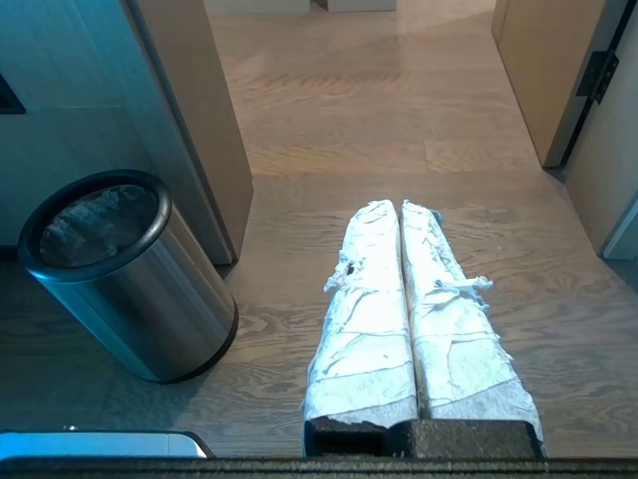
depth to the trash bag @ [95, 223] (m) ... 0.727
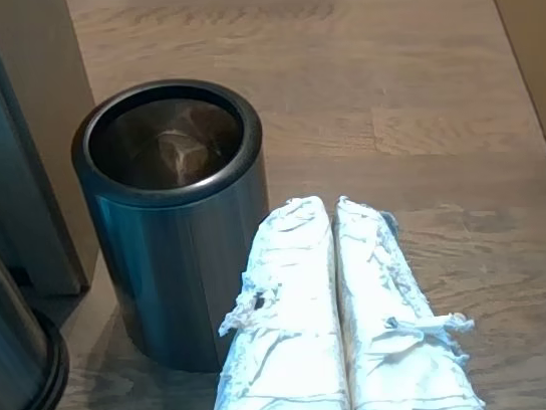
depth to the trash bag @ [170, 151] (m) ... 0.792
